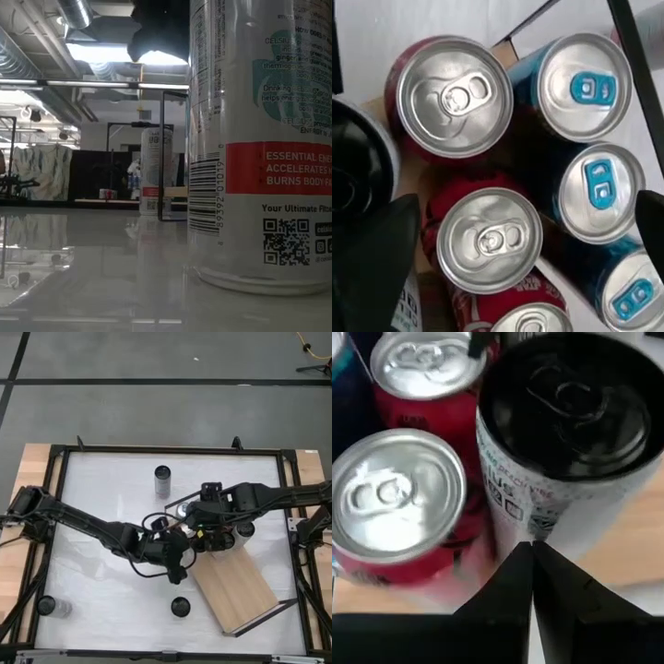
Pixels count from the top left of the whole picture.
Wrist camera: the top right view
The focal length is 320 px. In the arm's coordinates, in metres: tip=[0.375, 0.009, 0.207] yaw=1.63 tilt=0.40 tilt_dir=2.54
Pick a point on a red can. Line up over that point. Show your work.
Red can: pixel (488, 238)
Spot straight below the gripper: (496, 192)
Offset right in the picture ≈ -0.003 m
Offset up in the picture ≈ -0.023 m
Picture right, in the arm's axes = (cos(yaw), sin(yaw)) = (cos(1.63), sin(1.63)) = (-0.059, 0.998)
Picture up, in the arm's axes = (-sin(yaw), cos(yaw)) = (-0.998, -0.059)
Move = offset right × picture right + offset up × picture up = -0.003 × (-0.059, 0.998) + (-0.023) × (-0.998, -0.059) = (0.023, -0.002) m
Target = tip + move = (0.375, 0.009) + (0.023, -0.002) = (0.398, 0.007) m
Length of the move = √(0.023² + (-0.002)²) = 0.023 m
Lined up already (within 0.02 m)? 0.023 ≥ 0.02, so no
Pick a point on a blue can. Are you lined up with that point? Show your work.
Blue can: pixel (599, 183)
Spot straight below the gripper: (496, 192)
Offset right in the picture ≈ 0.051 m
Offset up in the picture ≈ 0.004 m
Picture right, in the arm's axes = (cos(yaw), sin(yaw)) = (cos(1.63), sin(1.63)) = (-0.059, 0.998)
Picture up, in the arm's axes = (-sin(yaw), cos(yaw)) = (-0.998, -0.059)
Move = offset right × picture right + offset up × picture up = 0.051 × (-0.059, 0.998) + 0.004 × (-0.998, -0.059) = (-0.007, 0.051) m
Target = tip + move = (0.375, 0.009) + (-0.007, 0.051) = (0.368, 0.060) m
Length of the move = √((-0.007)² + 0.051²) = 0.051 m
Lined up (within 0.02 m)? 0.051 ≥ 0.02, so no
